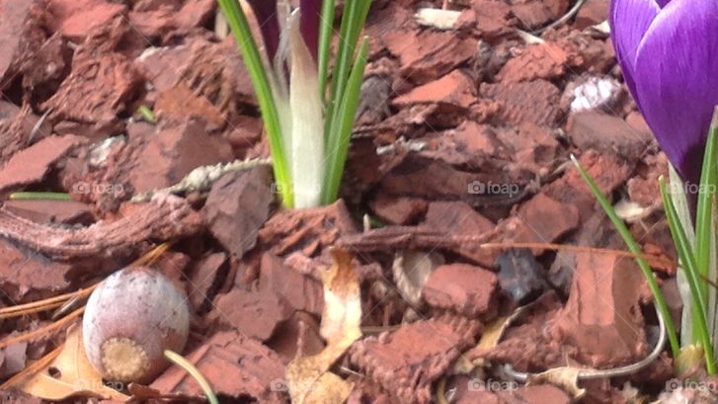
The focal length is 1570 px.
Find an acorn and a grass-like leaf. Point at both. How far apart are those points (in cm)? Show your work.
Acorn: pixel (133, 325), depth ≈ 28.2 cm
Grass-like leaf: pixel (352, 42), depth ≈ 30.7 cm
Gap in the image plane ≈ 6.3 cm
Depth gap = 30.7 − 28.2 = 2.5 cm
Distance = √(gap in the image plane² + depth gap²) = √(6.3² + 2.5²) = 6.8 cm
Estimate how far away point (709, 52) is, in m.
0.251
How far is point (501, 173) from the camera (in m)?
0.321
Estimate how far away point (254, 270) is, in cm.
30.5
